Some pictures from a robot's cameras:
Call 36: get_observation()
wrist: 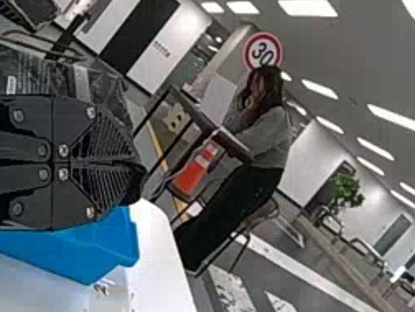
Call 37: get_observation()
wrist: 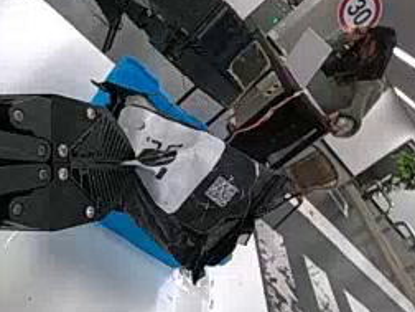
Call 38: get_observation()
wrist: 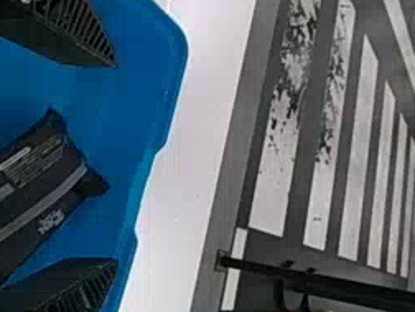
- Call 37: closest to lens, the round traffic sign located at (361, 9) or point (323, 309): point (323, 309)
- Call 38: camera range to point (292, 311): 2.26 metres
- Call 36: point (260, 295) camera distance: 3.03 metres
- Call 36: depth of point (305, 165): 7.12 metres
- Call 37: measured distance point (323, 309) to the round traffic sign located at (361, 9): 2.78 metres
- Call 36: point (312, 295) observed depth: 4.07 metres
